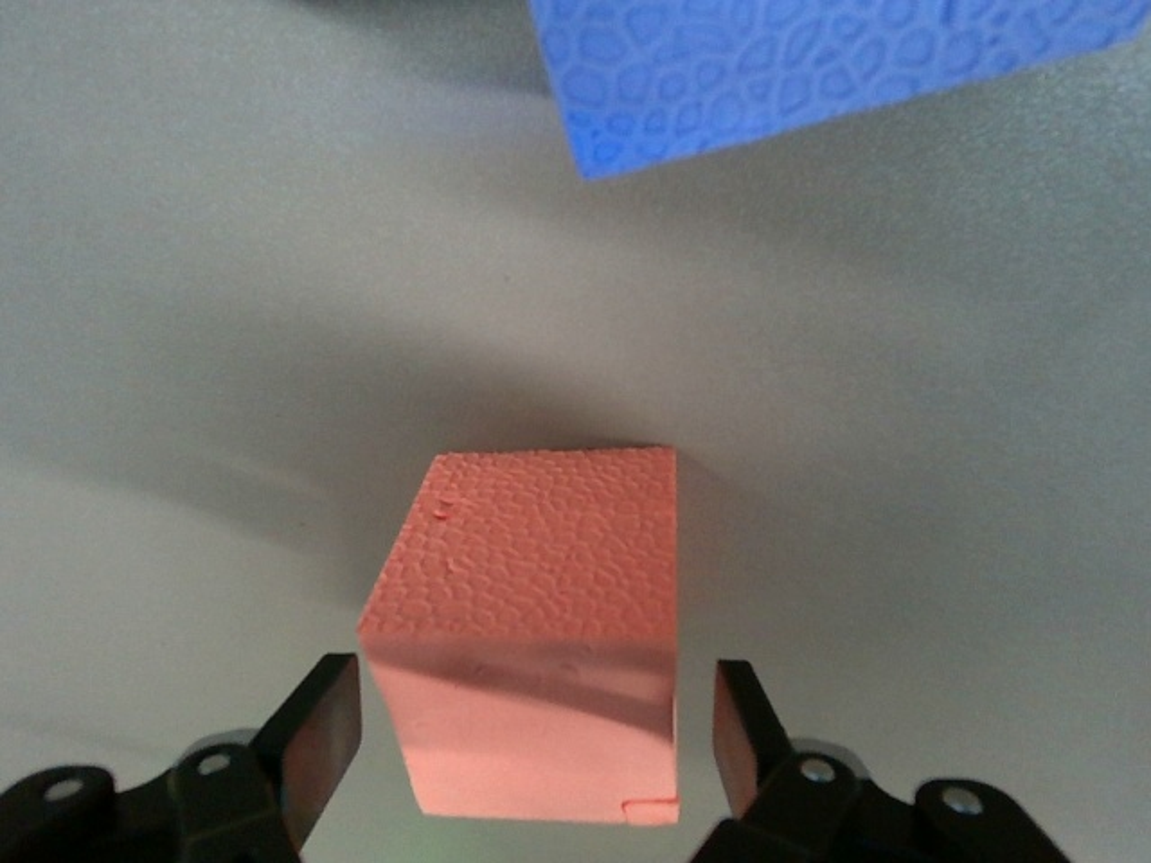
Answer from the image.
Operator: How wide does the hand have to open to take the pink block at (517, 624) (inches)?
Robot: roughly 2.2 in
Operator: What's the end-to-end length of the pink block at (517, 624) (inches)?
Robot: roughly 3.2 in
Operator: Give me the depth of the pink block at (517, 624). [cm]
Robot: roughly 12.7 cm
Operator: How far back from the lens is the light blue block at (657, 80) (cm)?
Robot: roughly 7.4 cm
